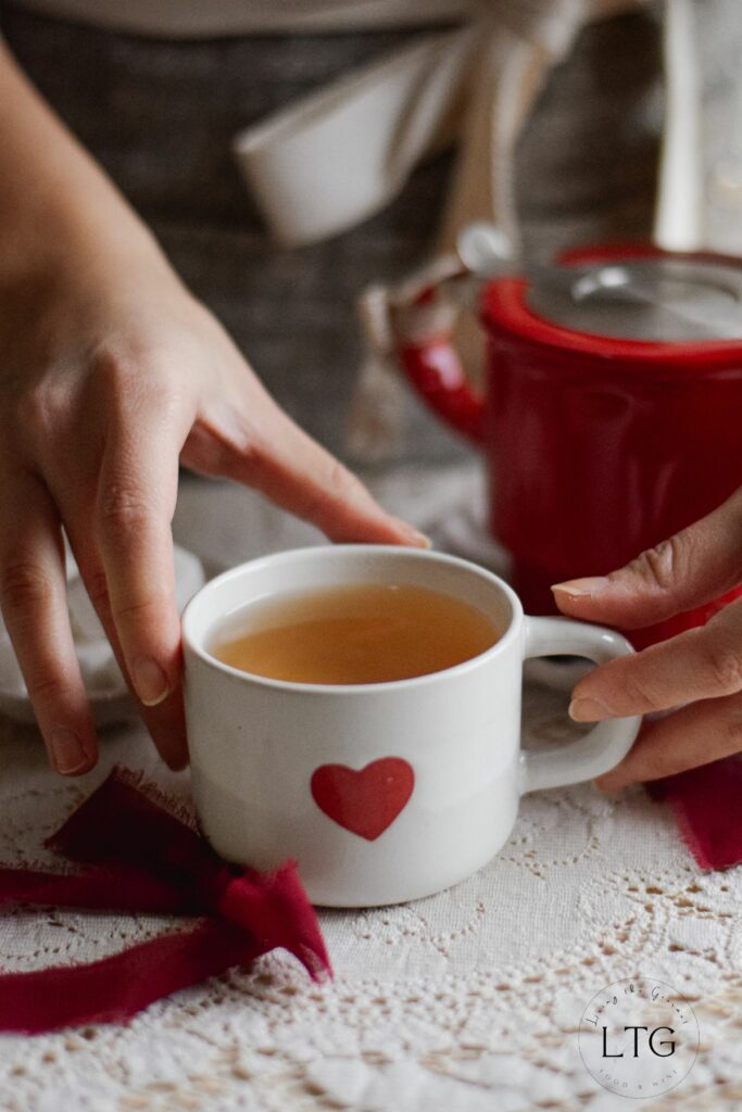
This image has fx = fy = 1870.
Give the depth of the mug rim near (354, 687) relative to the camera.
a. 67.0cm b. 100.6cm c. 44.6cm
c.
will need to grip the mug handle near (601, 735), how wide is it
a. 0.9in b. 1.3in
b.
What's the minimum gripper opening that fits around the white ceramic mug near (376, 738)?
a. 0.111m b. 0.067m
a.
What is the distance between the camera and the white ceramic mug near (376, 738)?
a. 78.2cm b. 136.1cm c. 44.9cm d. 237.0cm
c.
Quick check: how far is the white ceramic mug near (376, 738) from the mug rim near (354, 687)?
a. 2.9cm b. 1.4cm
b.
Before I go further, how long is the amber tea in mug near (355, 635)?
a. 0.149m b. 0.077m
b.
